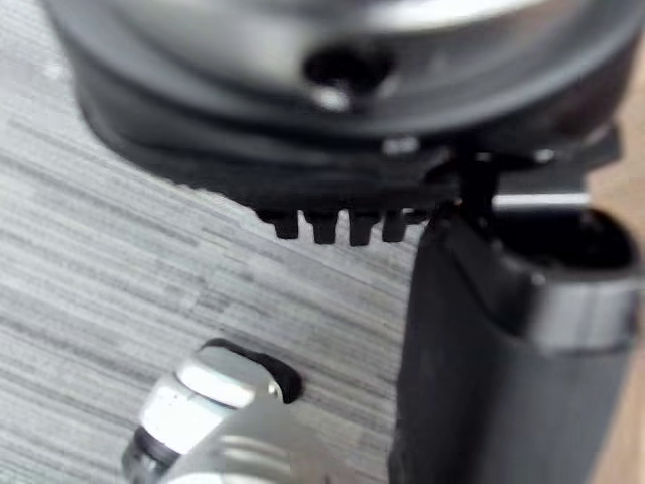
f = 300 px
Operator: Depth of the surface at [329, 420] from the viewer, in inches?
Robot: 22.1 in.
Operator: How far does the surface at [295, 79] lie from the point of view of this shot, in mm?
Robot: 39 mm.
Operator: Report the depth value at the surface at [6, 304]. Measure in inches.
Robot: 18.7 in.
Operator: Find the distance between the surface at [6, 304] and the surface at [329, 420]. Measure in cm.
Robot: 57.2 cm.
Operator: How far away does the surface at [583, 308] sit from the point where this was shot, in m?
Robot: 0.037 m.
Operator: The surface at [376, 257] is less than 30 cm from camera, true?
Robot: No.
